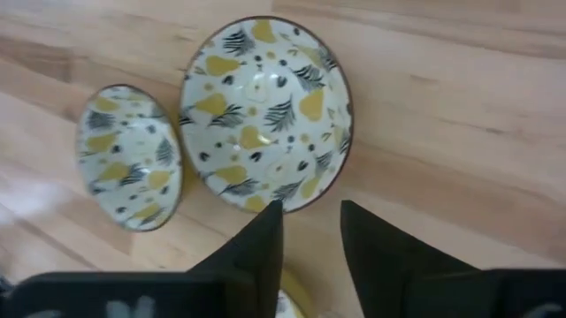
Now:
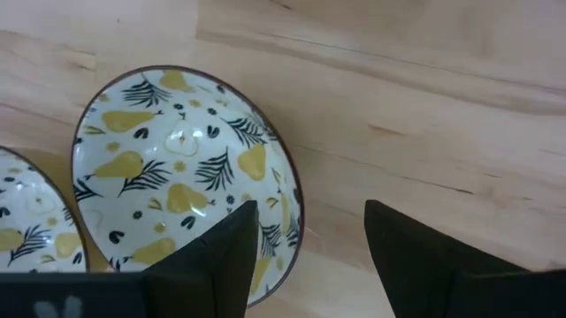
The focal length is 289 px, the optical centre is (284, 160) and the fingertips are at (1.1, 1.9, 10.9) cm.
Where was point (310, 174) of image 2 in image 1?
[360, 117]
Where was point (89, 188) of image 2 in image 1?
[190, 116]
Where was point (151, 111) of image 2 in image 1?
[238, 61]
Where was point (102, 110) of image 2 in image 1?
[207, 54]
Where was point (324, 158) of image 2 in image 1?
[371, 105]
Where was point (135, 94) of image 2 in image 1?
[231, 43]
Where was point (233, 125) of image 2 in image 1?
[298, 74]
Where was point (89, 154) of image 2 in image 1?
[193, 89]
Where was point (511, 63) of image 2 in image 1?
[537, 15]
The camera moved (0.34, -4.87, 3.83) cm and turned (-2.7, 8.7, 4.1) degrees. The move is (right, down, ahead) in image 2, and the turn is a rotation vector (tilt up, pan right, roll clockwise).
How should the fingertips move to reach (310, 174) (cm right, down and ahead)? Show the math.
Match in image 1: (360, 117)
Lens distortion: small
With the camera's turn undone = (360, 117) rotated by (2.7, -8.7, -4.1) degrees = (311, 101)
Shift in y = 101 - 174 = -73 px
Pixels from centre = 101 - 160 = -59 px
Depth = (focal length * move down - pixels from centre * move ahead) / shift = (289 * (-4.87) - (-59) * 3.83) / (-73) = (-1407.43 - (-225.97)) / (-73) = -1181.46 / (-73) = 16.2 cm
Right of the camera = (x - centre x) * depth / focal length = (310 - 284) * 16.2 / 289 = 1.5 cm
Down from the camera = (y - centre y) * depth / focal length = (174 - 160) * 16.2 / 289 = 0.8 cm
From the fingertips = (right, down, depth) - fingertips = (1.5, 0.8, 16.2) - (1.1, 1.9, 10.9) = (0.4, -1.1, 5.3) cm
Between the fingers? no
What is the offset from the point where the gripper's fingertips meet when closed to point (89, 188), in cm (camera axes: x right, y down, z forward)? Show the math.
Match in image 1: (190, 116)
Lens distortion: small
With the camera's turn undone = (190, 116) rotated by (2.7, -8.7, -4.1) degrees = (134, 108)
Shift in y = 108 - 188 = -80 px
Pixels from centre = 108 - 160 = -52 px
Depth = (focal length * move down - pixels from centre * move ahead) / shift = (289 * (-4.87) - (-52) * 3.83) / (-80) = (-1407.43 - (-199.16)) / (-80) = -1208.27 / (-80) = 15.1 cm
Right of the camera = (x - centre x) * depth / focal length = (89 - 284) * 15.1 / 289 = -10.2 cm
Down from the camera = (y - centre y) * depth / focal length = (188 - 160) * 15.1 / 289 = 1.5 cm
From the fingertips = (right, down, depth) - fingertips = (-10.2, 1.5, 15.1) - (1.1, 1.9, 10.9) = (-11.3, -0.4, 4.2) cm
Between the fingers? no
